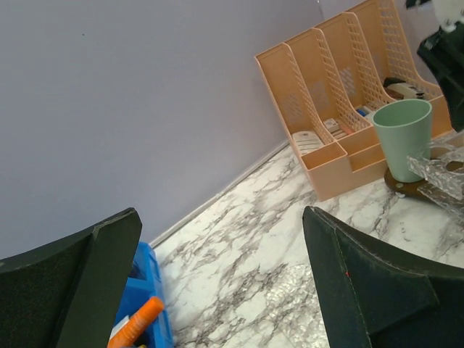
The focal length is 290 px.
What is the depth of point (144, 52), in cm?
64.0
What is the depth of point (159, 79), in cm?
67.3
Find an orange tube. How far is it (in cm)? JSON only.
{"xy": [146, 315], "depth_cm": 46.2}
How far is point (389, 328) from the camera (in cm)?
7.0
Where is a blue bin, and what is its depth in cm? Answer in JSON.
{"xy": [143, 284], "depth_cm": 53.5}
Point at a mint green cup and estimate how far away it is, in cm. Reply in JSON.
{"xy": [399, 139], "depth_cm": 45.0}
